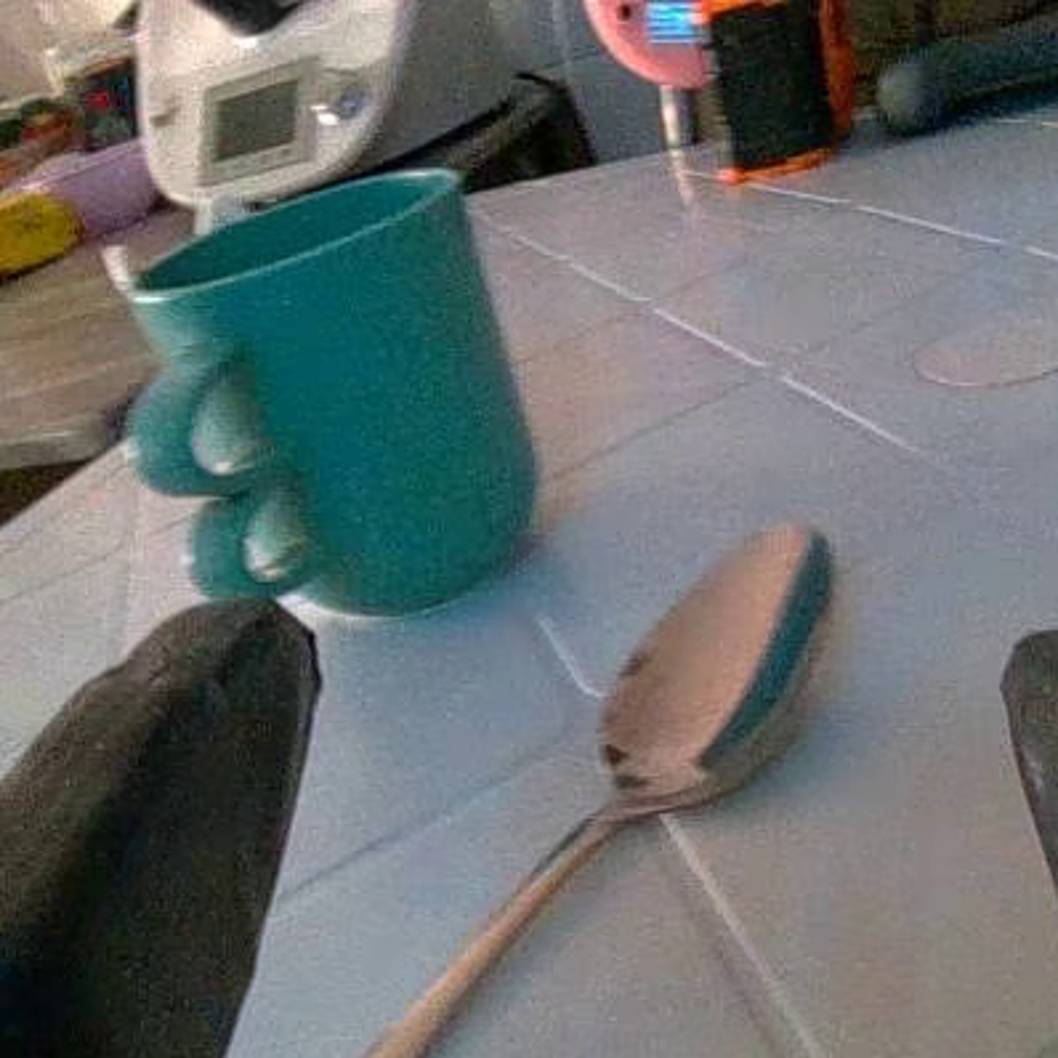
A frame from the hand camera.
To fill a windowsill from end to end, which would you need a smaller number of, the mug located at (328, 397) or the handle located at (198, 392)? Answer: the mug
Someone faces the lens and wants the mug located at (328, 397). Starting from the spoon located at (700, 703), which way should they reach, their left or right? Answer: right
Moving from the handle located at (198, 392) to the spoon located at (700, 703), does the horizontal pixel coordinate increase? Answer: yes
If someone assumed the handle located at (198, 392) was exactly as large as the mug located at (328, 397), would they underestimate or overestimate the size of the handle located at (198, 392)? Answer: overestimate
